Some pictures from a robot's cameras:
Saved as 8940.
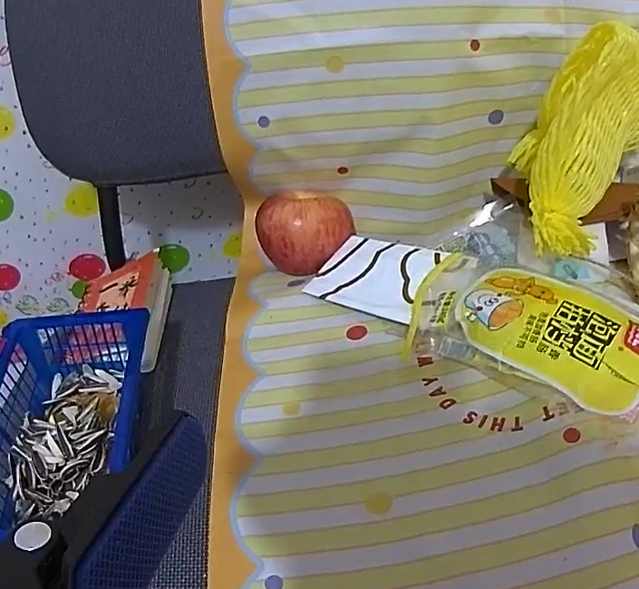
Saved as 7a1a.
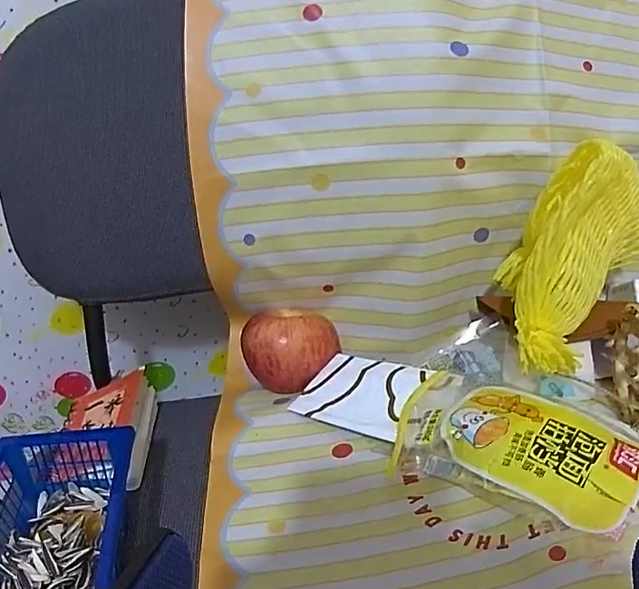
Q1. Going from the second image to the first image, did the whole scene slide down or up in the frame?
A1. up

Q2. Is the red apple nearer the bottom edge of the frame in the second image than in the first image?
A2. yes

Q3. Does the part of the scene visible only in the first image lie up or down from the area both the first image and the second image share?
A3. down

